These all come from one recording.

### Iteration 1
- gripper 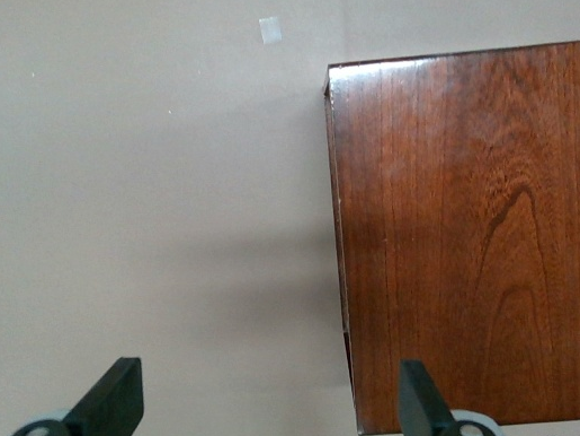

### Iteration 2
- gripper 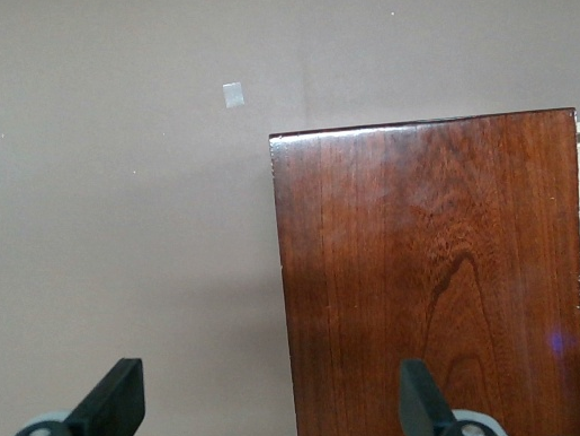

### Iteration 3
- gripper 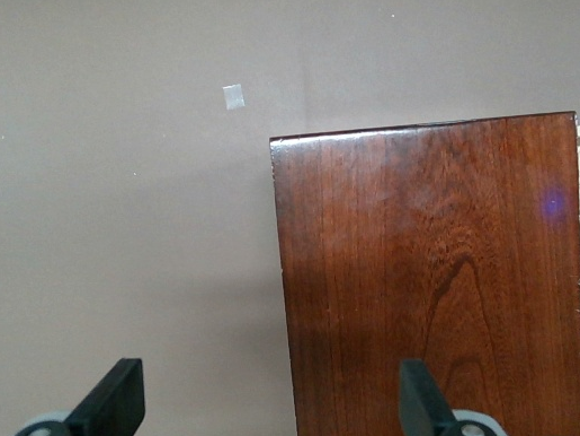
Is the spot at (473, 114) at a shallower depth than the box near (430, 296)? no
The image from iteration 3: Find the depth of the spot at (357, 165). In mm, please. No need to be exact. The spot at (357, 165) sits about 363 mm away.
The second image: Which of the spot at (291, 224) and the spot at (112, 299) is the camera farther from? The spot at (112, 299), I'd say.
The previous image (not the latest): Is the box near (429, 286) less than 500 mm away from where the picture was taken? yes
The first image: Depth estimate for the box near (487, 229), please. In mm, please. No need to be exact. The box near (487, 229) sits about 372 mm away.
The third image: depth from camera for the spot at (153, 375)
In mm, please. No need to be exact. Roughly 602 mm from the viewpoint.
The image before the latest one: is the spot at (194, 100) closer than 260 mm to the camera no
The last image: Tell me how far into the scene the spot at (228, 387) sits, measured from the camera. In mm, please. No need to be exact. Depth: 600 mm.
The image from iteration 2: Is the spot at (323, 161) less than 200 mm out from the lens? no
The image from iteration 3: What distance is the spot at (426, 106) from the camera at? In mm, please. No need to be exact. Depth: 557 mm.
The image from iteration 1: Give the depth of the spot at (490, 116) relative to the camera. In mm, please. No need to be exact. Somewhere near 354 mm.
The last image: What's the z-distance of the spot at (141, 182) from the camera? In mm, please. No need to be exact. Approximately 579 mm.
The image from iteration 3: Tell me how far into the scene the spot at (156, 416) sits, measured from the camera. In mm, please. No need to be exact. About 607 mm.
